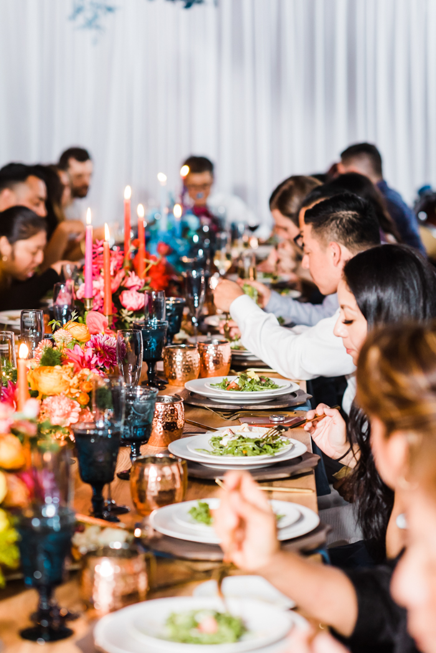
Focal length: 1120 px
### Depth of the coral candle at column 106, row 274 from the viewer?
2.54 metres, roughly.

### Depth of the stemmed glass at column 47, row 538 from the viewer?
1.55 metres, roughly.

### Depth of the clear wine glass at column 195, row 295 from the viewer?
2.99 metres, roughly.

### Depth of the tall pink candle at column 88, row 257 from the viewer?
2.47 metres, roughly.

